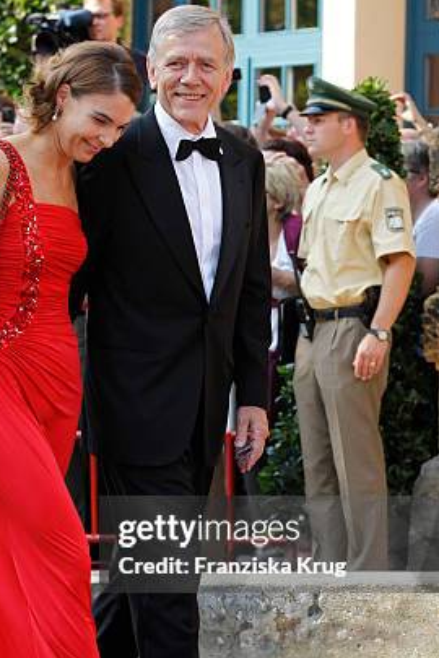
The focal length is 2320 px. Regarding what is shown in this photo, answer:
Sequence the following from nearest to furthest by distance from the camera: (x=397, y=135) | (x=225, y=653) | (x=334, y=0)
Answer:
(x=225, y=653), (x=397, y=135), (x=334, y=0)

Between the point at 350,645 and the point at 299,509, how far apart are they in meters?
1.47

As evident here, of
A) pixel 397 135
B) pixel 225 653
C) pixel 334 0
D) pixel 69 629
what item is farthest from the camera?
pixel 334 0

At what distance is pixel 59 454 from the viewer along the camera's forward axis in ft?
19.0

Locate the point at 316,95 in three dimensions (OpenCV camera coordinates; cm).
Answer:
(37, -90, 898)

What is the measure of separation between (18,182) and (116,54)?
397mm

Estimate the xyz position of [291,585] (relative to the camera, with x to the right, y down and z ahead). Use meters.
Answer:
(0.25, 0.89, 8.03)

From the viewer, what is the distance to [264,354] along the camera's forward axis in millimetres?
6058

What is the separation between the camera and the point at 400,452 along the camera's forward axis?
9.32 meters

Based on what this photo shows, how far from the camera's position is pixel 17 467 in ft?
18.4

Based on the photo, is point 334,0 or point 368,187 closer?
point 368,187

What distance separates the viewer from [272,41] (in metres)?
16.4

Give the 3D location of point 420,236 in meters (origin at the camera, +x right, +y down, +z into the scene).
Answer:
(0.83, -0.38, 9.60)

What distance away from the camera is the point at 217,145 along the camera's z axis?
590 cm

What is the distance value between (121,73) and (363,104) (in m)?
3.43

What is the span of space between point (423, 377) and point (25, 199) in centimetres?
389

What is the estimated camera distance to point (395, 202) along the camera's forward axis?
342 inches

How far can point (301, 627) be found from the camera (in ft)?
26.2

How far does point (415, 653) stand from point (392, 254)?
1.53 m

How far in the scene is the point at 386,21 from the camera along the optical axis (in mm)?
15383

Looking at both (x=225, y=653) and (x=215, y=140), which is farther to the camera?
(x=225, y=653)

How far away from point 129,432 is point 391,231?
304 cm

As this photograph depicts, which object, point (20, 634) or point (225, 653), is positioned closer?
point (20, 634)
